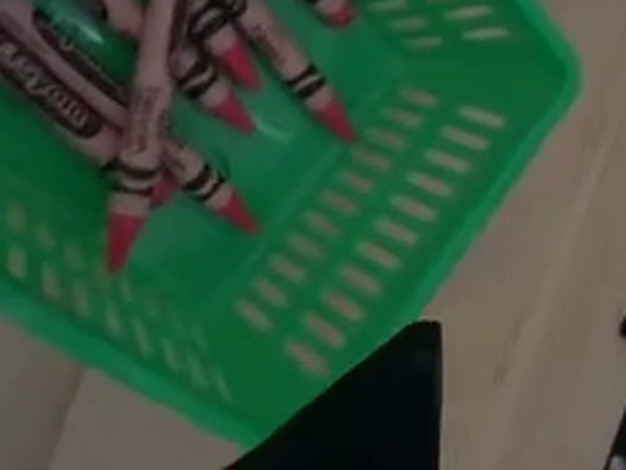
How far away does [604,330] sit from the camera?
287mm

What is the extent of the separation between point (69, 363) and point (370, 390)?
145mm

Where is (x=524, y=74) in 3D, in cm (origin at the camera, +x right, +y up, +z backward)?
(5.0, 3.8, -18.8)

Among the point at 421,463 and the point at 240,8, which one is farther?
the point at 240,8

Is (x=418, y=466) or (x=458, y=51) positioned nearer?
(x=418, y=466)

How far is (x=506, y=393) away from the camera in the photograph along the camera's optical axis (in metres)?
0.273

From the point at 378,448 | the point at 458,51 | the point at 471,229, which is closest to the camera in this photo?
the point at 378,448

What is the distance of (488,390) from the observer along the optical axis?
0.270 meters

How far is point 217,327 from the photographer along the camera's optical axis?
0.689ft

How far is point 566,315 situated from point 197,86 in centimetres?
15.3

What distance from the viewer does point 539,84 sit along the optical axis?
0.185m

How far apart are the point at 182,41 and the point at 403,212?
0.211 feet

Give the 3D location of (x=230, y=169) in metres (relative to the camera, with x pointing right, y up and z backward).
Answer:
(-0.020, 0.017, -0.214)

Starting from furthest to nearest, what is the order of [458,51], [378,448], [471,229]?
[458,51]
[471,229]
[378,448]

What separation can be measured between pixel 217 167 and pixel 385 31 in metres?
0.057

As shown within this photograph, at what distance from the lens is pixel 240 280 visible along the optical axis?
0.717 feet

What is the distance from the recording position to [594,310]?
282 mm

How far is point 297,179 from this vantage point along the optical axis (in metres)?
0.221

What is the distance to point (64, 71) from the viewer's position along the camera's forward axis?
0.189 meters

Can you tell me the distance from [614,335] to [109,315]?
0.193 meters

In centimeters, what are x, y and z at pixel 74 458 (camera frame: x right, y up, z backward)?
(-5.7, -5.5, -21.8)

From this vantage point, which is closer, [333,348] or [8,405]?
[333,348]

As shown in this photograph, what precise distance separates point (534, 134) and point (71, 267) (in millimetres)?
103
